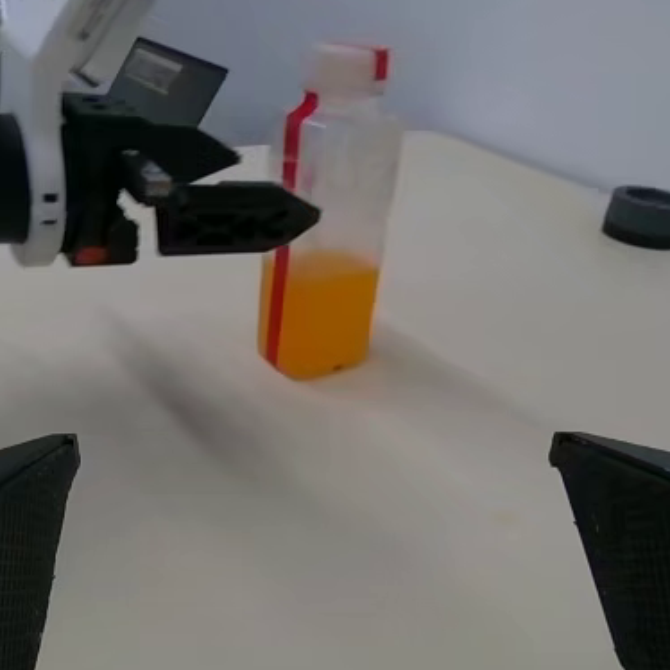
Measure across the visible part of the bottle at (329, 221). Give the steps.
True span ≈ 15.7 cm
Opposite edges: (305, 378), (357, 47)
Span in the image = sqrt((357 - 305)^2 + (378 - 47)^2) = 335 px
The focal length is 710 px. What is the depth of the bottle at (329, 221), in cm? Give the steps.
Depth = focal length * true span / span in the image = 710 * 15.7 / 335 = 33.3 cm
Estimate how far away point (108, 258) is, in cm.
29.2
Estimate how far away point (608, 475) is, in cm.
8.8
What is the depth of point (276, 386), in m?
0.36
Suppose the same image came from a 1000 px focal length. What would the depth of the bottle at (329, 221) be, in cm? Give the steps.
Depth = focal length * true span / span in the image = 1000 * 15.7 / 335 = 46.9 cm
